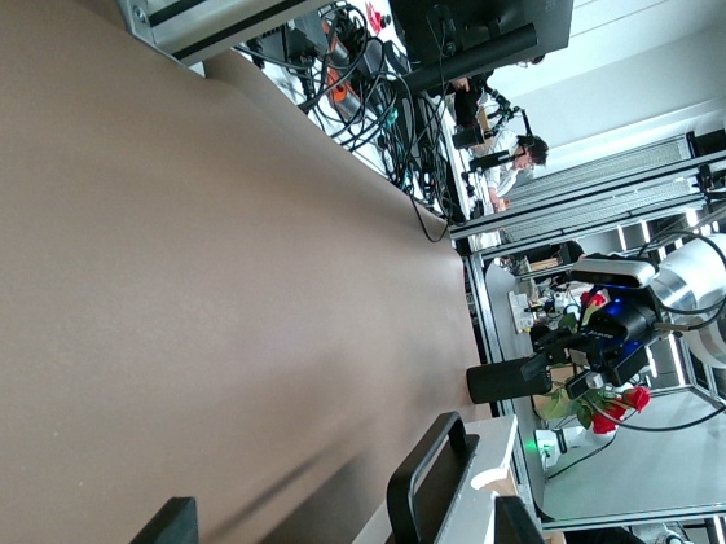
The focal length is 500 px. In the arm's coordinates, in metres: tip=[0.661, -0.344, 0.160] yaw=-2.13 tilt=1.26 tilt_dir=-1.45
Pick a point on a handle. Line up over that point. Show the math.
Handle: pixel (427, 492)
Spot straight below the gripper: (18, 541)
Offset right in the image ≈ 0.170 m
Offset up in the image ≈ 0.040 m
Image right, in the arm's axes = (cos(yaw), sin(yaw)) = (cos(-2.13), sin(-2.13)) = (-0.531, -0.848)
Image up, in the arm's axes = (-sin(yaw), cos(yaw)) = (0.848, -0.531)
Move = offset right × image right + offset up × image up = 0.170 × (-0.531, -0.848) + 0.040 × (0.848, -0.531) = (-0.056, -0.165) m
Goal = tip + move = (0.661, -0.344) + (-0.056, -0.165) = (0.605, -0.509) m
Length of the move = √((-0.056)² + (-0.165)²) = 0.174 m
Lined up before moving (within 0.02 m)? 0.174 ≥ 0.02, so no
